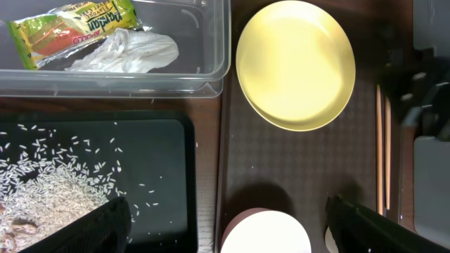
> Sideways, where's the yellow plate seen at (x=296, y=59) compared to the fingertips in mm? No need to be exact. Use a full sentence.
The left/right gap between the gripper fingers and the yellow plate seen at (x=296, y=59) measures 103 mm to the right.
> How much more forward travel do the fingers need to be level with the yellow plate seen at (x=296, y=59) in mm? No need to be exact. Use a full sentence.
Moving straight along its axis, the tool tip reaches the level of the yellow plate seen at (x=296, y=59) after 279 mm.
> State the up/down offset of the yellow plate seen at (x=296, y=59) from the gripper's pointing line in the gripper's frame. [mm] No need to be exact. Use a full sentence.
Looking through the wrist camera, the vertical separation between the gripper's forward line and the yellow plate seen at (x=296, y=59) is 13 mm up.
